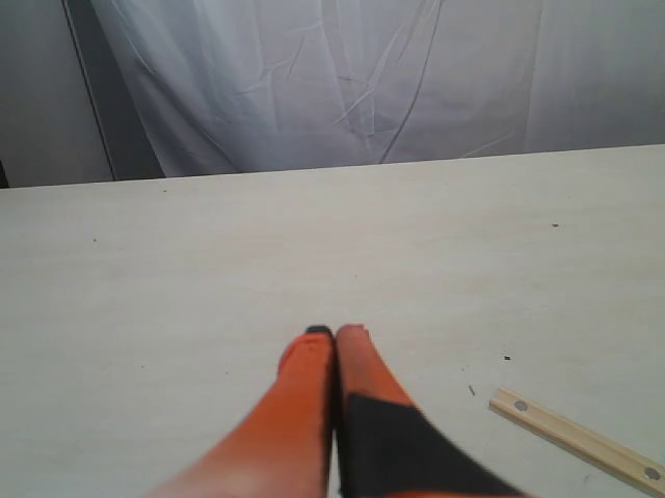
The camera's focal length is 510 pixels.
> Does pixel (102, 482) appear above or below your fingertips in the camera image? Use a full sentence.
Pixel (102, 482) appears below the fingertips in the camera image.
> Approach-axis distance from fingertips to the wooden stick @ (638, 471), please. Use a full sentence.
The along-axis distance from the fingertips to the wooden stick @ (638, 471) works out to 5.0 in.
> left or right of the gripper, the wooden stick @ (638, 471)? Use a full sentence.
With respect to the fingers, the wooden stick @ (638, 471) is located on the right.
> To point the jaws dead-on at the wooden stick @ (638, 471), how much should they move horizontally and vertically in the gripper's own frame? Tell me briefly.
Go 6.9 in to the right and 6.4 in down.
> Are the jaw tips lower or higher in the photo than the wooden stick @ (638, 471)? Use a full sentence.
In the photo, the jaw tips appear higher than the wooden stick @ (638, 471).
